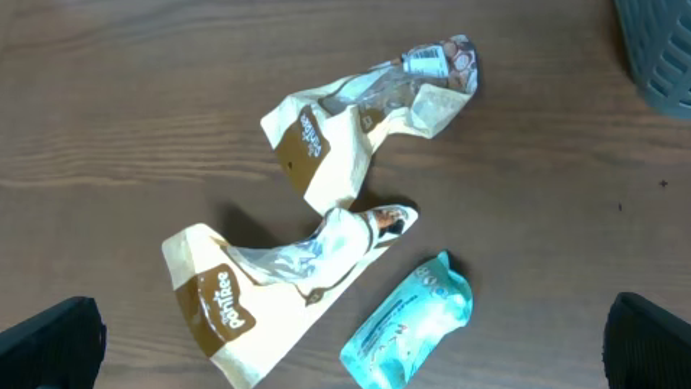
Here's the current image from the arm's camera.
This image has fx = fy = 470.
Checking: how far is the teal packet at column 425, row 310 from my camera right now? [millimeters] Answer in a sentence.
The range from the camera to the teal packet at column 425, row 310 is 352 millimeters.
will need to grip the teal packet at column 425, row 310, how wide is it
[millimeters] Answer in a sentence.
The teal packet at column 425, row 310 has a width of 53 millimeters.
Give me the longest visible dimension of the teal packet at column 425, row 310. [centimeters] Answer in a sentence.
From one end to the other, the teal packet at column 425, row 310 is roughly 11.2 centimeters.
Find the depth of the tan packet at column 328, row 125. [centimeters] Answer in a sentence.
From the lens, the tan packet at column 328, row 125 is about 41.9 centimeters away.
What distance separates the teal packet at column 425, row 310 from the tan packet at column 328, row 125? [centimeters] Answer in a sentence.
The estimated distance from the tan packet at column 328, row 125 to the teal packet at column 425, row 310 is 17.4 centimeters.
